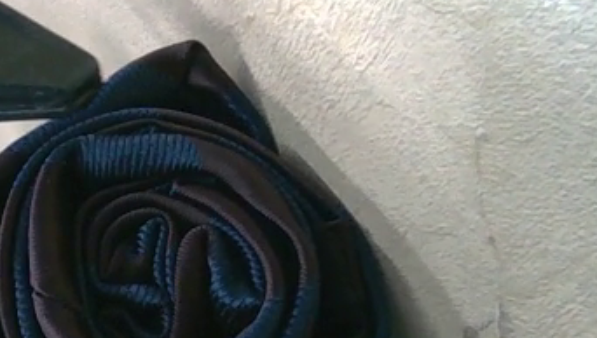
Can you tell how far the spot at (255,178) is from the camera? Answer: 12.7 cm
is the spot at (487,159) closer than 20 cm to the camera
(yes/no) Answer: Yes
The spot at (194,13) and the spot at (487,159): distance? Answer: 7.3 cm
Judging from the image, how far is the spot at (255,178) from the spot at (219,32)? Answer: 3.9 cm
